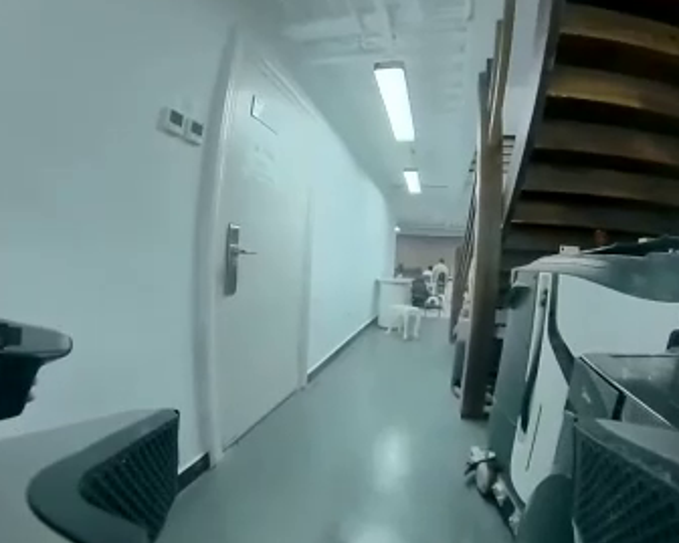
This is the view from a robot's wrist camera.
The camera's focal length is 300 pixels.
Along the viewing direction, how far away is point (302, 352)?
A) 1.05 meters
B) 0.50 meters
C) 2.21 meters
Answer:
C
how about point (243, 221), is it farther than 0.85 meters from the camera
A) No
B) Yes
Answer:
B
Now determine: point (267, 225) or point (382, 208), which is farther from the camera?
A) point (267, 225)
B) point (382, 208)
Answer:
B
What's the depth of point (441, 291) in this frame?
A) 4.10 meters
B) 6.47 meters
Answer:
A
How far would I have to move to get from point (441, 291) to point (267, 225) in a straight line?
A) 3.06 meters
B) 1.68 meters
Answer:
A
between point (253, 380) and point (334, 463) which is further from camera
A) point (334, 463)
B) point (253, 380)
Answer:
B
